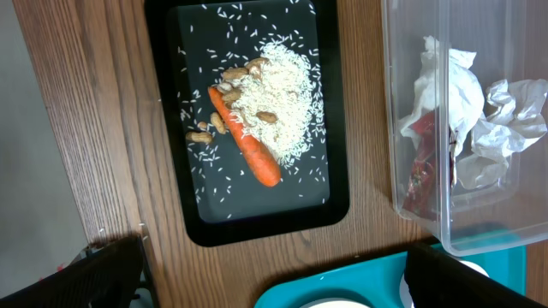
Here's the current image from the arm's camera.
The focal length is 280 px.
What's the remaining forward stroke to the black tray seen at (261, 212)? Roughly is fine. about 21 centimetres
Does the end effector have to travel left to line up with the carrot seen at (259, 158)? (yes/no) yes
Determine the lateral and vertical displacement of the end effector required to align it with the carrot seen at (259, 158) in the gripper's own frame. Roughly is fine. left by 2 centimetres; down by 7 centimetres
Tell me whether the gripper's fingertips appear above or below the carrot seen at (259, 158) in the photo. below
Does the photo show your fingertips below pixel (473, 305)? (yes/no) no
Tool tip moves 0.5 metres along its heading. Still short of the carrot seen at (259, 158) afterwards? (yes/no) no
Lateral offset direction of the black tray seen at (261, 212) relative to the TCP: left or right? left
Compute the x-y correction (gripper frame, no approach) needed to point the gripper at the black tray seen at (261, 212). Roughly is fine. left by 2 centimetres; down by 15 centimetres
